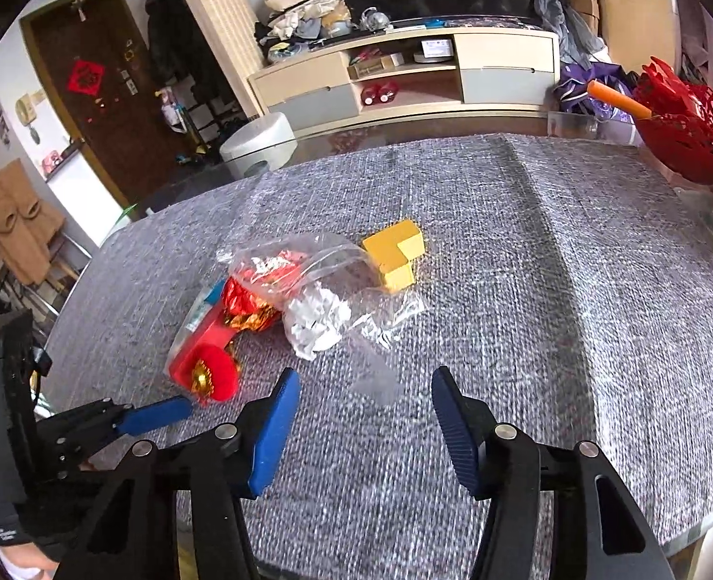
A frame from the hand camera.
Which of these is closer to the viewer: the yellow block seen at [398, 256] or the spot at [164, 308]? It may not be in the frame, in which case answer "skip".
The yellow block seen at [398, 256].
